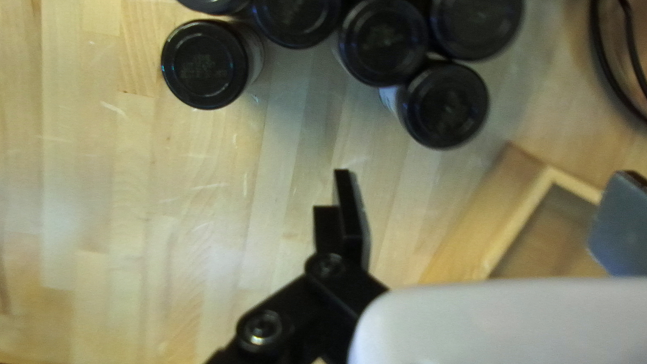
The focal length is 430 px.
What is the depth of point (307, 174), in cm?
34.7
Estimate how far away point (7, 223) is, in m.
0.36
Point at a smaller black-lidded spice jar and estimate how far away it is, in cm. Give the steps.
Location: (295, 7)
Endpoints: (251, 6), (341, 6)
Apparent size = 341 − 251 = 90 px
Actual size ≈ 4.3 cm
Depth = focal length × actual size / apparent size = 430 × 4.3 / 90 = 20.5 cm
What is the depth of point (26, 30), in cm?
31.6
